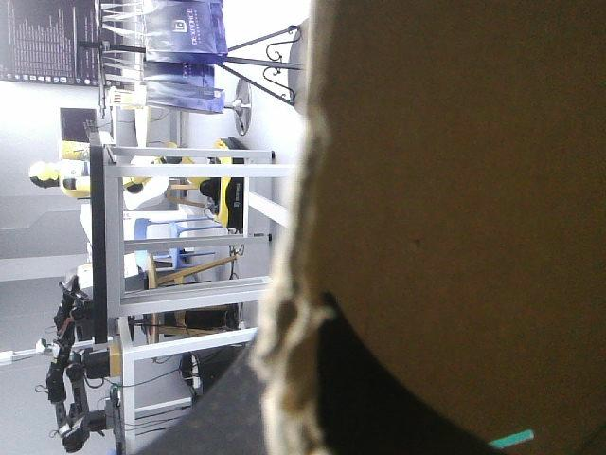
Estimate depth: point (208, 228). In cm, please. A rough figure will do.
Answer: I'd estimate 402 cm.
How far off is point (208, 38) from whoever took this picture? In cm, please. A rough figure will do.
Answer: Somewhere near 223 cm.
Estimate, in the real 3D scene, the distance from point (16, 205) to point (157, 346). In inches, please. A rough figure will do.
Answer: Approximately 136 in.
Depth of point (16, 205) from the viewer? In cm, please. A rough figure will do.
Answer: It's about 468 cm away.
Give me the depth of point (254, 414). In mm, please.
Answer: Looks like 68 mm.
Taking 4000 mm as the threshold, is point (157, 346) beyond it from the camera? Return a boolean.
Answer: False
